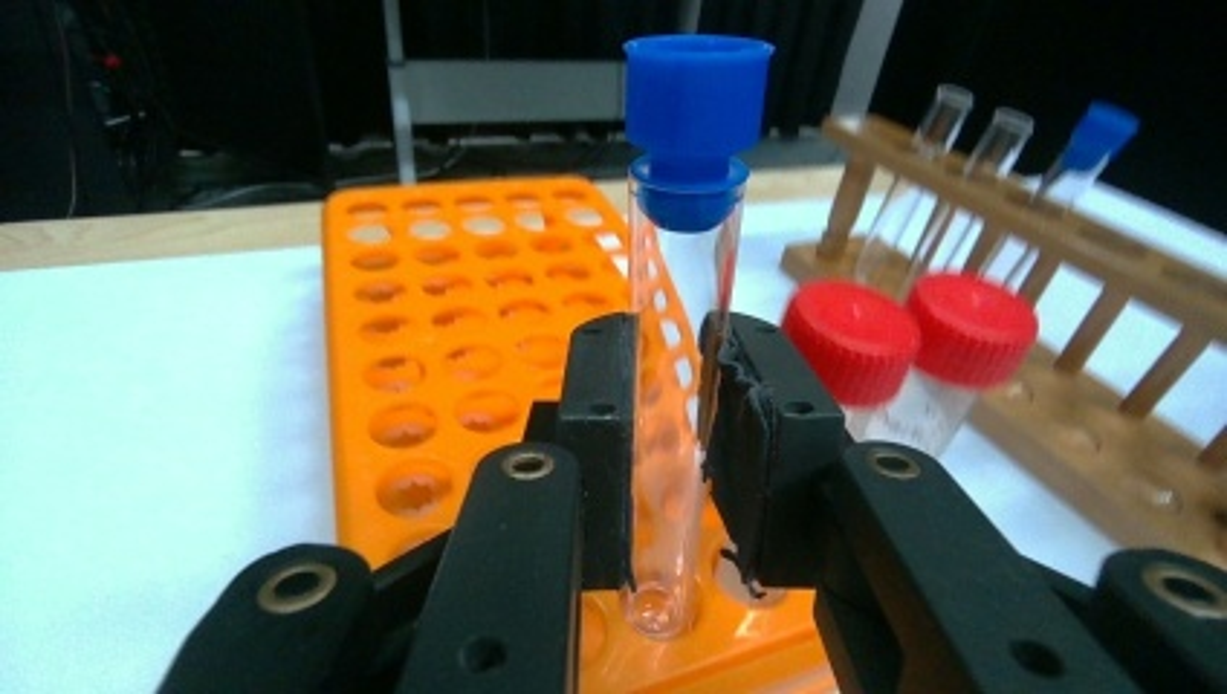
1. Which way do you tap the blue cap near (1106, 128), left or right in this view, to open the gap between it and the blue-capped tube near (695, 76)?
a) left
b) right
b
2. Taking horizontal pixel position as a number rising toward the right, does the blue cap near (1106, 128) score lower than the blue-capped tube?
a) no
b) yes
a
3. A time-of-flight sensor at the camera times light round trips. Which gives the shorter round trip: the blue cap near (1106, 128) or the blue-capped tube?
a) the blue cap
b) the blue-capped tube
b
